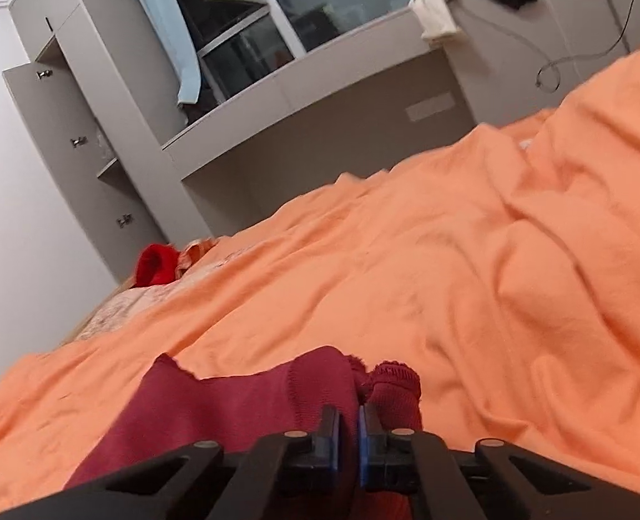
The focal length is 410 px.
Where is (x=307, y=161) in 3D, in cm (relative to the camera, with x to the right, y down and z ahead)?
(-7.8, -57.4, 234.8)

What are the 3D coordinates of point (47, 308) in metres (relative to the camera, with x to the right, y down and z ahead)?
(-1.396, 0.191, 1.754)

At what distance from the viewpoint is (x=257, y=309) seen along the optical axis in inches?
17.65

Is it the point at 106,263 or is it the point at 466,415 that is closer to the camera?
the point at 466,415

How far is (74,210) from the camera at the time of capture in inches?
79.36

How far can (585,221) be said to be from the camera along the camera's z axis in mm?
215

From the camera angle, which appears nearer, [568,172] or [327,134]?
[568,172]

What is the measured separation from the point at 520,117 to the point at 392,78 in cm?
80.5

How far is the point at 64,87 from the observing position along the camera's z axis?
207.9cm

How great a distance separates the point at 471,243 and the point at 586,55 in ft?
5.153

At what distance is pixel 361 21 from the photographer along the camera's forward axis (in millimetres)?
2220

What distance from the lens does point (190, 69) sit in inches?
80.99

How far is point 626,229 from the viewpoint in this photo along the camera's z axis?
0.608 feet

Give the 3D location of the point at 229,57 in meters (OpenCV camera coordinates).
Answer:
(-0.598, -1.336, 2.412)

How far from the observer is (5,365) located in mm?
1476

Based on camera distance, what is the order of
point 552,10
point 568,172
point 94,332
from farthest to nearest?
point 552,10, point 94,332, point 568,172

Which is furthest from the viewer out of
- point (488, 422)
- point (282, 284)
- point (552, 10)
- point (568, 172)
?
point (552, 10)

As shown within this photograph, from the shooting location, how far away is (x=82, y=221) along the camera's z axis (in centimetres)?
205.3

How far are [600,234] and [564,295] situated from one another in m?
0.046

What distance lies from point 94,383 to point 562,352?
2.007 ft

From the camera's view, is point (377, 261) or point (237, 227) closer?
point (377, 261)

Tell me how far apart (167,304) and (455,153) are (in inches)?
19.20

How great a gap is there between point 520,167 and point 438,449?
0.333m
